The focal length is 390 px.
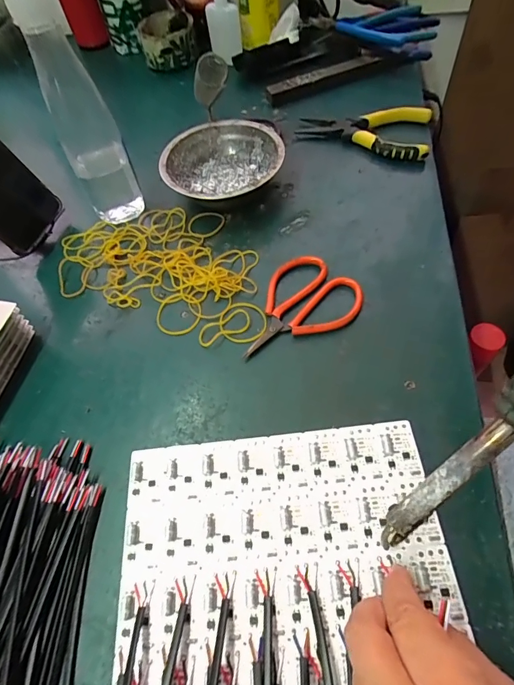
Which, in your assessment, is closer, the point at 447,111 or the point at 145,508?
the point at 145,508

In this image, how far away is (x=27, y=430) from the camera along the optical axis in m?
0.309

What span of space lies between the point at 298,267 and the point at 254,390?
132mm

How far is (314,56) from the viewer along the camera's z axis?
0.522m

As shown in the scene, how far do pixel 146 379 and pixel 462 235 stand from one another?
770mm

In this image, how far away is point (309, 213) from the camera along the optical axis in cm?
40.7

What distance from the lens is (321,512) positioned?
25.5cm

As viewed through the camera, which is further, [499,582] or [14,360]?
[14,360]

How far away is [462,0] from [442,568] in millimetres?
655

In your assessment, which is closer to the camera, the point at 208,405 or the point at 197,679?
the point at 197,679

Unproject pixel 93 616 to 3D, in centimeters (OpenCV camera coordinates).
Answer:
(-10.1, 16.9, 24.2)

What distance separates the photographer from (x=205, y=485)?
0.275 metres

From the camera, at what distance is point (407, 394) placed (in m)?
0.299

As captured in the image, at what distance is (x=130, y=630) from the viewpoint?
234mm

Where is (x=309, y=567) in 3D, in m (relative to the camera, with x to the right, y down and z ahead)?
(0.033, 0.140, 0.244)

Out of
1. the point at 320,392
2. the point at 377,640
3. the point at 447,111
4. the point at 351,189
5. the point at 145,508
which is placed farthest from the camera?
the point at 447,111

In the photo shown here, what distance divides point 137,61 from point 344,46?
32.0 cm

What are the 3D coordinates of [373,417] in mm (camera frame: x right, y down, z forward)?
(86, 55, 290)

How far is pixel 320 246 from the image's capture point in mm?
381

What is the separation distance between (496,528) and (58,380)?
1.114ft

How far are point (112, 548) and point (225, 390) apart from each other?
0.434 feet

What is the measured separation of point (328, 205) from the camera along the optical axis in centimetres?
41.2

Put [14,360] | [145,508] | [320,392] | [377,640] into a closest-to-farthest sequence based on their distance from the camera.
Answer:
[377,640]
[145,508]
[320,392]
[14,360]
